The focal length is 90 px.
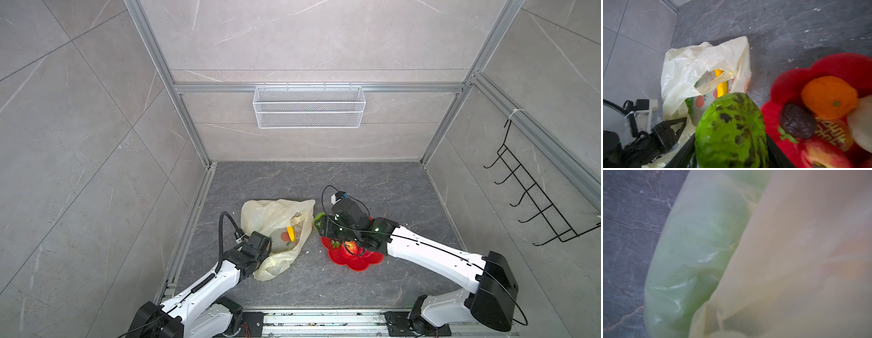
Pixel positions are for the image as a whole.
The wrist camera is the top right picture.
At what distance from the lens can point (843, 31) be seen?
0.200 meters

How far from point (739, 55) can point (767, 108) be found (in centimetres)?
11.9

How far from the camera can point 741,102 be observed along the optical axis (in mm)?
82

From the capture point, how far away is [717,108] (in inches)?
2.89

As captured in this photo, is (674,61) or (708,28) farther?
(708,28)

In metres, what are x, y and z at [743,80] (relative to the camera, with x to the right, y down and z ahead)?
(0.027, -0.008, 0.219)

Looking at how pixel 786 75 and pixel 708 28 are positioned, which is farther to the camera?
pixel 708 28

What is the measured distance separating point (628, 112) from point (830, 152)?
39.9 centimetres

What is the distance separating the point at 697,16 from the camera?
1.506ft

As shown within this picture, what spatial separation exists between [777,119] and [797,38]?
19.5 cm

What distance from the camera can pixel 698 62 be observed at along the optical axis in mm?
181

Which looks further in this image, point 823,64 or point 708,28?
point 708,28

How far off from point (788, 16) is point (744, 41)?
0.189 m

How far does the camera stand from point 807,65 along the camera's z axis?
0.219 metres

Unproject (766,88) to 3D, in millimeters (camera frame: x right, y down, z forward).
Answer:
(94, 11, 252)

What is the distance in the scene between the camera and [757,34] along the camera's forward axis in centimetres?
29.2

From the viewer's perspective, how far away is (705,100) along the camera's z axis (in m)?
0.343
